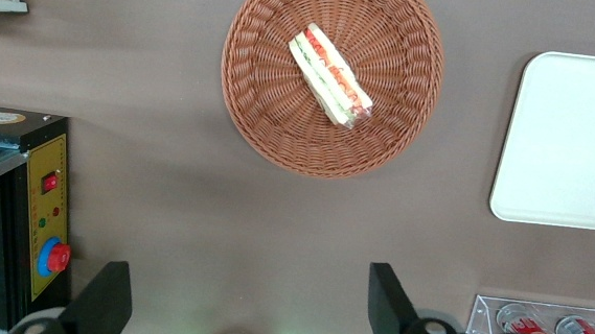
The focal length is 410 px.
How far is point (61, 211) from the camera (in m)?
0.624
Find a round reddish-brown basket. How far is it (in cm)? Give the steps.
Position in the image: (259, 102)
Endpoints: (222, 67), (442, 67)
Span in the image = 442 - 222 = 220 px
True span: about 29.1 cm
Distance = focal length * true span / span in the image = 410 * 29.1 / 220 = 54.2 cm
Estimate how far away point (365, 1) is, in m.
0.552
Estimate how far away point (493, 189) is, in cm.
63.5
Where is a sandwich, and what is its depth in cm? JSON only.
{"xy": [329, 76], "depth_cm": 50.3}
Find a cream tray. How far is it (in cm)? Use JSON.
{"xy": [562, 145], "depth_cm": 61.4}
